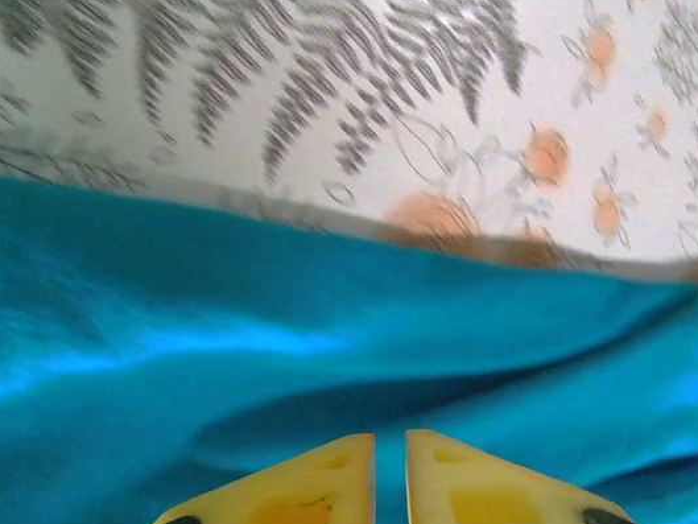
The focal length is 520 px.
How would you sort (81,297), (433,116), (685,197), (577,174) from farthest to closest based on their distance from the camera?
(685,197)
(577,174)
(433,116)
(81,297)

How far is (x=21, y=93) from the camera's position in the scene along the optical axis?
0.369 ft

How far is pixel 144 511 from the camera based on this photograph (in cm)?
13.1

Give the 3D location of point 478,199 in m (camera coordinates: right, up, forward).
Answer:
(0.042, 0.020, 0.164)

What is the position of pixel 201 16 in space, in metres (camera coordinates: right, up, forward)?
(-0.035, 0.058, 0.124)

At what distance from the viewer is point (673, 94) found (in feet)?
0.635

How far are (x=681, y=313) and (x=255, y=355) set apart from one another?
0.551 ft

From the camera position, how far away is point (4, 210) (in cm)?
10.5

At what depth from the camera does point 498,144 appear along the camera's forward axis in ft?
0.536

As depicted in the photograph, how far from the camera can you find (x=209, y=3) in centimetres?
12.4

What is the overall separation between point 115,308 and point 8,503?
0.051m

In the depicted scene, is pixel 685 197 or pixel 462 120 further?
pixel 685 197

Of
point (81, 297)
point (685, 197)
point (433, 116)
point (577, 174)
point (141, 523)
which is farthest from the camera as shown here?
point (685, 197)

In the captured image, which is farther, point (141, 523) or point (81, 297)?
point (141, 523)

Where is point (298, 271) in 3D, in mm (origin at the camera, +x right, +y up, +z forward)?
(-13, -2, 132)

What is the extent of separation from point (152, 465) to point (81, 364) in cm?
3.5

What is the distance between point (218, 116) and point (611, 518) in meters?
0.116

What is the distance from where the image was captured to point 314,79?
0.449ft

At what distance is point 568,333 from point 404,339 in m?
0.063

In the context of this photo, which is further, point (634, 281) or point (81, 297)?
point (634, 281)

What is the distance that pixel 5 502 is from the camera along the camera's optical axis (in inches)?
4.60

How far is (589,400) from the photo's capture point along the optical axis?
175 millimetres
